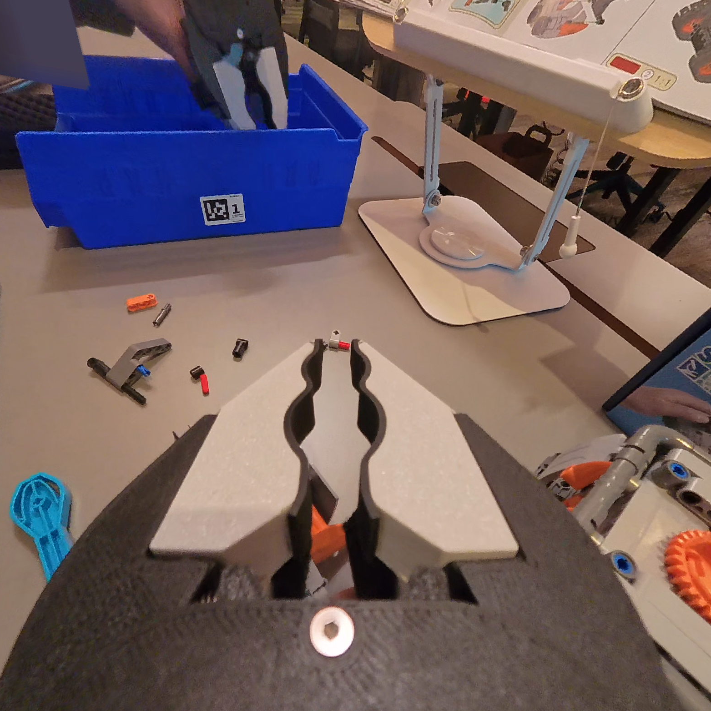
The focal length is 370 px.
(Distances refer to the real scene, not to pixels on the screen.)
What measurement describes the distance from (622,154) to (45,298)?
2834mm

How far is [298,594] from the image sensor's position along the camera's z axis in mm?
184

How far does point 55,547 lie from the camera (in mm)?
172

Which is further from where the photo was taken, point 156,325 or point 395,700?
point 156,325

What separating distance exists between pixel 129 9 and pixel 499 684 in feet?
1.666

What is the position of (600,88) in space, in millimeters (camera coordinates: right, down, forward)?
(144, -157, 238)

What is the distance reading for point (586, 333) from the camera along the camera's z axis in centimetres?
36.5

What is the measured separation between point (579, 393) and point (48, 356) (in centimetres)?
41.6

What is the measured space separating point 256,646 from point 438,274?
14.91 inches

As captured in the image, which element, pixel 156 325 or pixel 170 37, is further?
pixel 170 37

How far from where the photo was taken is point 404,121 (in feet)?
2.317

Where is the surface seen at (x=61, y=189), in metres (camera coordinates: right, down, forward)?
(-0.244, -0.136, 0.300)

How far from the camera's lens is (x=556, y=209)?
13.47 inches

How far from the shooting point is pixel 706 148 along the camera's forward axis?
23.0 cm

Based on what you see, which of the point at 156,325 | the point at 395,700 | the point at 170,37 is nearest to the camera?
the point at 395,700

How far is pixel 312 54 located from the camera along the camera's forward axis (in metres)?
1.009

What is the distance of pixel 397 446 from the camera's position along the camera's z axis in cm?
8.4

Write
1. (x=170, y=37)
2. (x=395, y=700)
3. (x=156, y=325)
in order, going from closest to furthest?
(x=395, y=700) < (x=156, y=325) < (x=170, y=37)

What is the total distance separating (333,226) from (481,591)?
0.423m

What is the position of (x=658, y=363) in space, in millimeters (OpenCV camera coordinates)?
(199, 7, 255)

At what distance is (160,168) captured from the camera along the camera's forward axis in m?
0.317

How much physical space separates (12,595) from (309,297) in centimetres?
28.0
